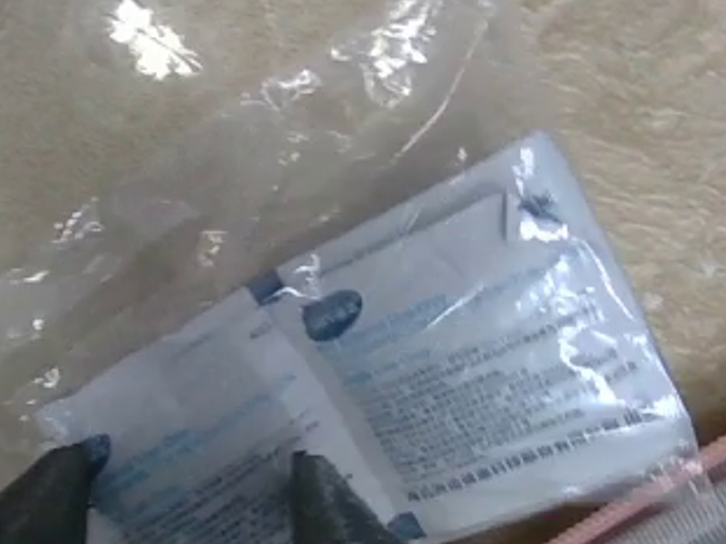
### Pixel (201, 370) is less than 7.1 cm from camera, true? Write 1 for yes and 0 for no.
0

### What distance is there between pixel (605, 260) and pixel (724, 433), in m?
0.044 m

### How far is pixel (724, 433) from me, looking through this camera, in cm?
16.9 cm

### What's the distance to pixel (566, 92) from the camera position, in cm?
15.7 cm

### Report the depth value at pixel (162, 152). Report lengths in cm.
14.7 cm

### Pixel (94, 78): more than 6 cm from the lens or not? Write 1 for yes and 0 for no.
1

